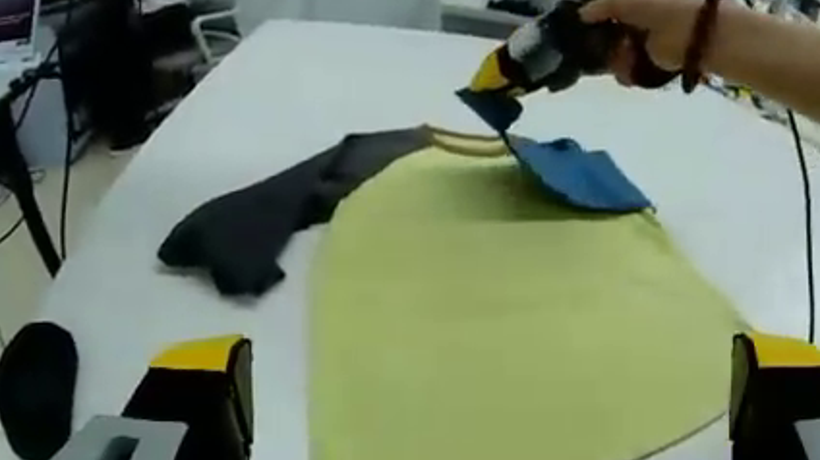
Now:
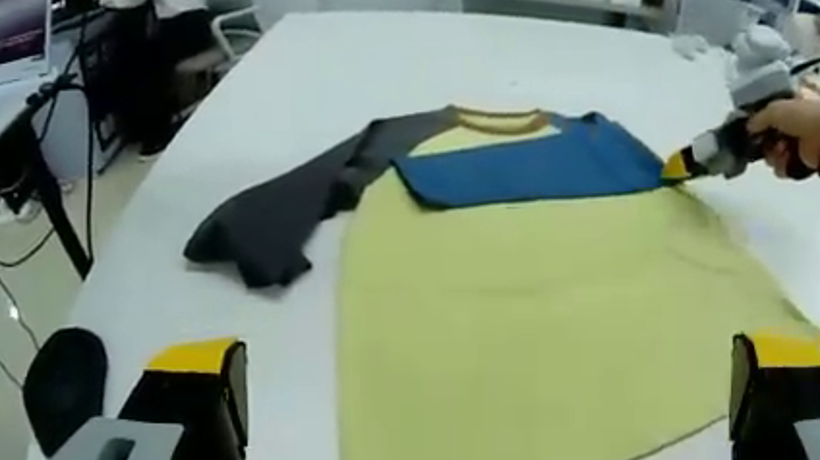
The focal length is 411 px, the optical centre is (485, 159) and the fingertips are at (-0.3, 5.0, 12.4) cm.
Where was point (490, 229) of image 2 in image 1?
[461, 246]
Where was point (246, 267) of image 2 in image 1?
[220, 273]
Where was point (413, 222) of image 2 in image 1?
[386, 236]
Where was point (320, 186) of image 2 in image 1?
[295, 197]
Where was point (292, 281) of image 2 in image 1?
[266, 290]
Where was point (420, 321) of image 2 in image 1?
[390, 335]
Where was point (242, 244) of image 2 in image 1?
[217, 250]
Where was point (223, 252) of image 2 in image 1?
[197, 256]
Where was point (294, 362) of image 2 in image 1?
[266, 369]
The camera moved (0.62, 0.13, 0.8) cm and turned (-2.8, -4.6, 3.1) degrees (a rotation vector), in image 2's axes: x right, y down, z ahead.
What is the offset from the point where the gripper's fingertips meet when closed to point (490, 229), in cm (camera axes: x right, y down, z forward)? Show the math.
Same point in image 1: (461, 246)
Lens distortion: small
Corrected for the turn = (461, 246) rotated by (2.8, 4.6, -3.1) degrees = (498, 225)
Disparity in x = 498 - 490 = 8 px, too small to triangulate
Depth by eye ≈ 33.7 cm
Right of the camera = (x - centre x) × depth / focal length = (490 - 485) × 33.7 / 411 = 0.4 cm
Down from the camera = (y - centre y) × depth / focal length = (229 - 159) × 33.7 / 411 = 5.7 cm
From the fingertips = (right, down, depth) - fingertips = (0.4, 5.7, 33.7) - (-0.3, 5.0, 12.4) = (0.7, 0.7, 21.3) cm
Between the fingers? no
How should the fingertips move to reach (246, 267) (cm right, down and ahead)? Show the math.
Same point in image 1: (220, 273)
Lens distortion: too large to triangulate
Depth by eye ≈ 24.4 cm
Right of the camera ≈ -16.6 cm
Down from the camera ≈ 7.5 cm
From the fingertips = (right, down, depth) - fingertips = (-16.6, 7.5, 24.4) - (-0.3, 5.0, 12.4) = (-16.3, 2.5, 12.0) cm
Between the fingers? no
